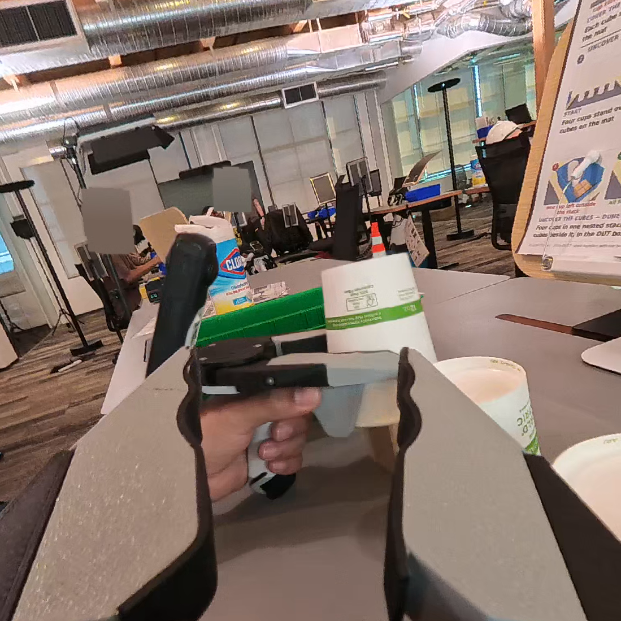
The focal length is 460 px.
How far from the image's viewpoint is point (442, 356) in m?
0.575

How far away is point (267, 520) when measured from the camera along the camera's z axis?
12.86 inches

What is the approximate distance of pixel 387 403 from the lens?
1.002 ft

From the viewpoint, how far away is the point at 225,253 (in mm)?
903

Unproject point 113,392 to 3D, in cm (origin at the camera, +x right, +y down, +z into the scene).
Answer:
(-35.0, 15.6, 78.8)

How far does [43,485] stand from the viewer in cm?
7.7

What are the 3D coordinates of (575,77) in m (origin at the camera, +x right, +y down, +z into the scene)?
(0.234, -0.195, 0.454)

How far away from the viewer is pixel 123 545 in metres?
0.065

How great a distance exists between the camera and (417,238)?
4.637m

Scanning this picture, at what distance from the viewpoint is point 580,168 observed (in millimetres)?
422

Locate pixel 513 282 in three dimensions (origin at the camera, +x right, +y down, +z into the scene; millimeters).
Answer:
(358, -34, 834)

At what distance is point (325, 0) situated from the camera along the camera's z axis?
472.3cm
